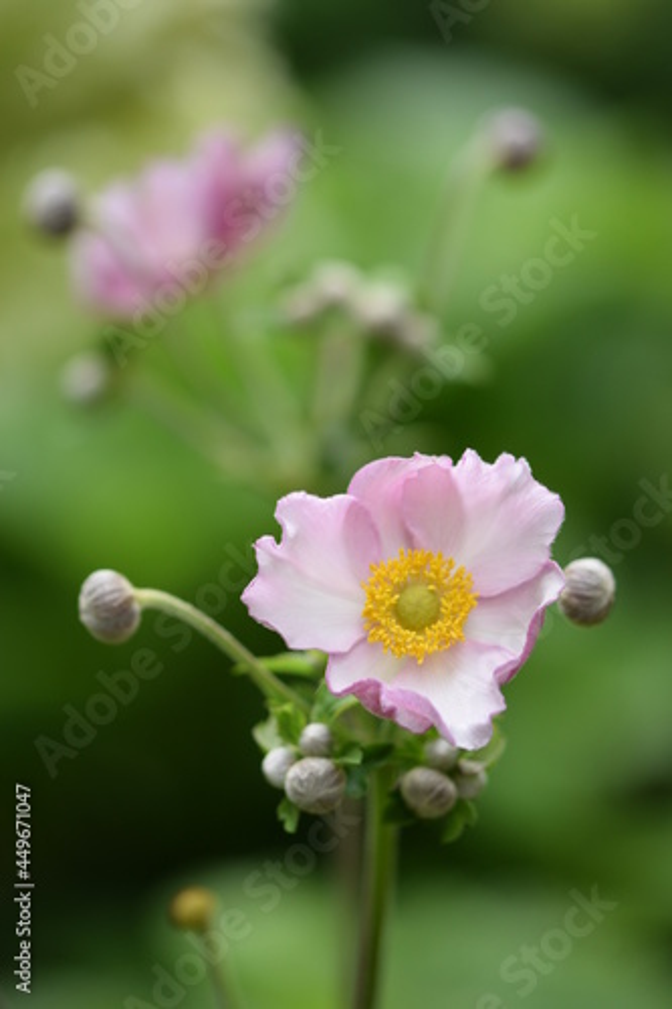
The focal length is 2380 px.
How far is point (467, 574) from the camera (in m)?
0.448
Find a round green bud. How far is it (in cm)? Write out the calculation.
Position in the image: (107, 606)
Edge pixels: (97, 572), (120, 642)
Apparent size = √((120 - 97)² + (642 - 572)²) = 74 px
Physical size ≈ 1.4 cm
Depth = focal length · physical size / apparent size = 2380 · 1.4 / 74 = 45.0 cm
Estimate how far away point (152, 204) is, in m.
0.654
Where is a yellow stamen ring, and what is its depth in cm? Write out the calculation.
Position in the image: (418, 604)
Edge pixels: (366, 628), (471, 576)
Apparent size = √((471 - 366)² + (628 - 576)²) = 117 px
Physical size ≈ 2.2 cm
Depth = focal length · physical size / apparent size = 2380 · 2.2 / 117 = 44.8 cm
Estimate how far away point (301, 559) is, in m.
0.438
